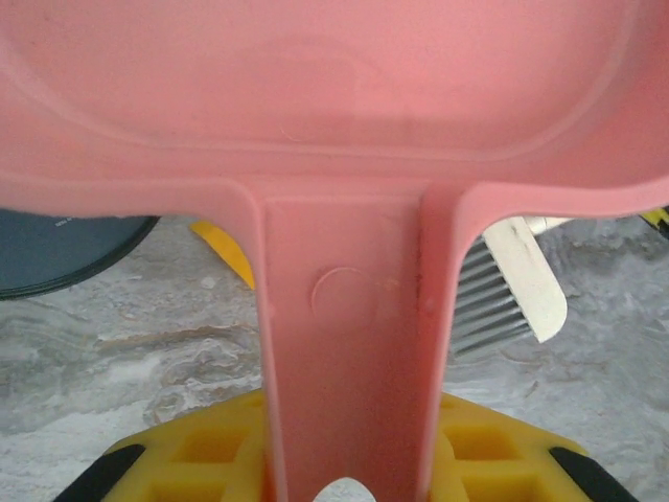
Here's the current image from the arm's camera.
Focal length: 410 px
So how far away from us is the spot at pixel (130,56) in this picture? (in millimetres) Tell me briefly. 77 millimetres, roughly.
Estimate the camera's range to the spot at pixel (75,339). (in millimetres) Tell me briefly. 289 millimetres from the camera.
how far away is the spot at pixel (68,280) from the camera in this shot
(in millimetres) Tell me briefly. Maybe 289 millimetres.
